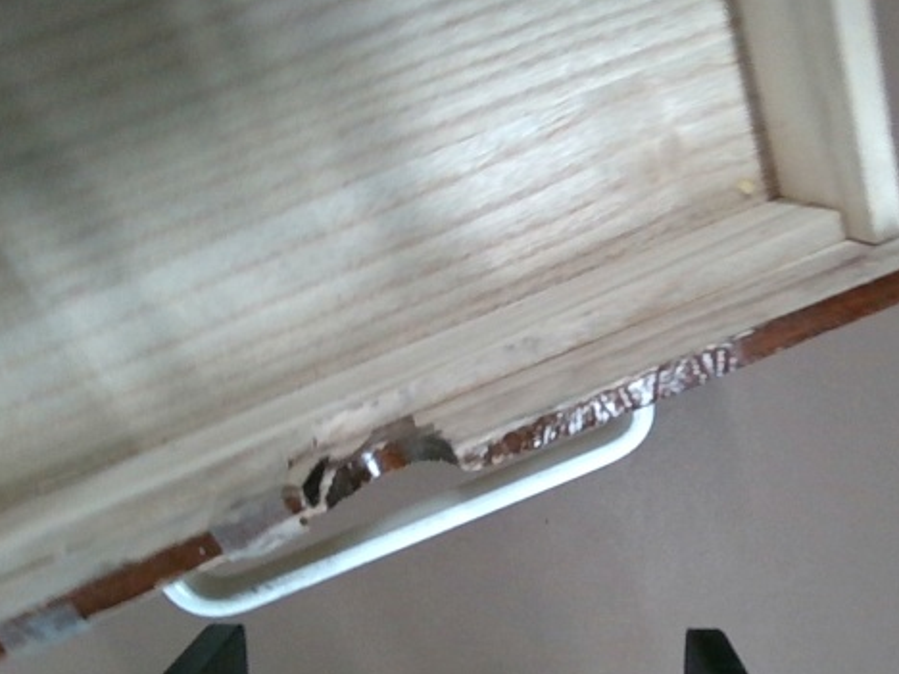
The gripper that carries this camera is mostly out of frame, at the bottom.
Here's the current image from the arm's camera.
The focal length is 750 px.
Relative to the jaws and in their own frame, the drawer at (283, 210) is 0.061 meters left, 0.111 meters up and 0.075 meters forward.
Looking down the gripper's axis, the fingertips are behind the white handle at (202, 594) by 0.065 meters.
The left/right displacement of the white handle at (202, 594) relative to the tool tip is 0.086 meters left.
